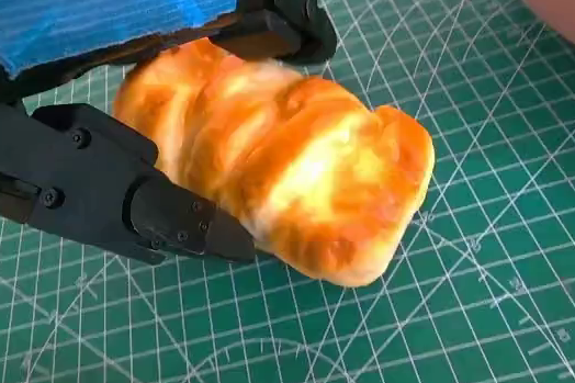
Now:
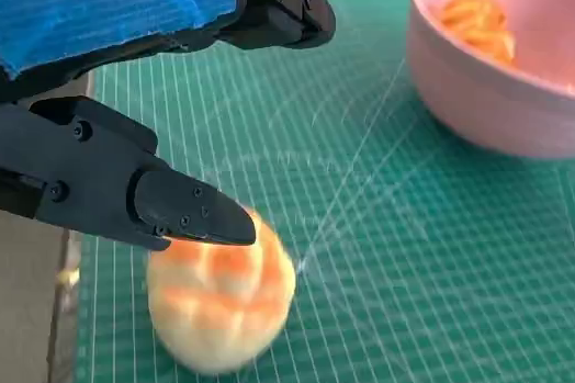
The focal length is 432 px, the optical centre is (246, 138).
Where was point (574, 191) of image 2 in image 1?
out of view
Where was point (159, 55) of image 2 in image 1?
hidden
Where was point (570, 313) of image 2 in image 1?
out of view
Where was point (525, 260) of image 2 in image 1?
out of view
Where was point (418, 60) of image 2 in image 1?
out of view
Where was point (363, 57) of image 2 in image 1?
out of view
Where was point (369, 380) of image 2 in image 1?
out of view
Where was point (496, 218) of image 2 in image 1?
out of view
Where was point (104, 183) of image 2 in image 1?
on the gripper
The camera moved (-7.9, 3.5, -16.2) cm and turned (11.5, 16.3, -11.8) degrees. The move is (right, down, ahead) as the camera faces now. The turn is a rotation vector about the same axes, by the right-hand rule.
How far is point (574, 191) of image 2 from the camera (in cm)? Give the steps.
Match in image 1: out of view, so can't triangulate
Depth by eye ≈ 31.9 cm
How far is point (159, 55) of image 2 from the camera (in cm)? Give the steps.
Match in image 1: hidden, so can't triangulate
Depth by eye ≈ 37.7 cm
